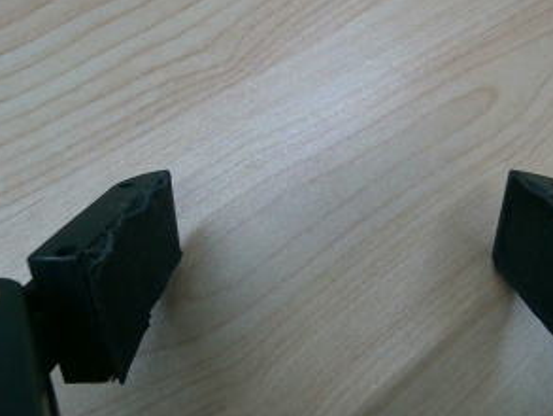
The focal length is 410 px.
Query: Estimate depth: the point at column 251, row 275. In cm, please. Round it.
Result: 11 centimeters
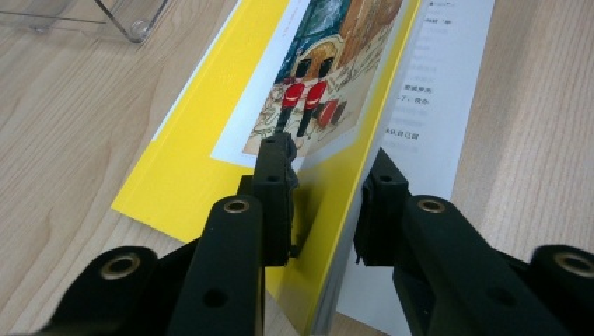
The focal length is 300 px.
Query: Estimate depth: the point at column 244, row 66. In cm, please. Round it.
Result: 18 centimeters
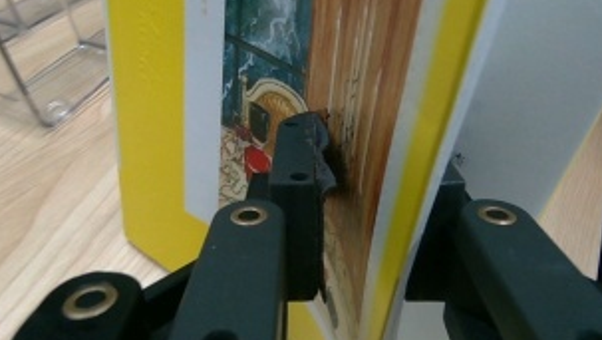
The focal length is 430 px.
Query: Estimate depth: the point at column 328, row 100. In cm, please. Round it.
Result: 10 centimeters
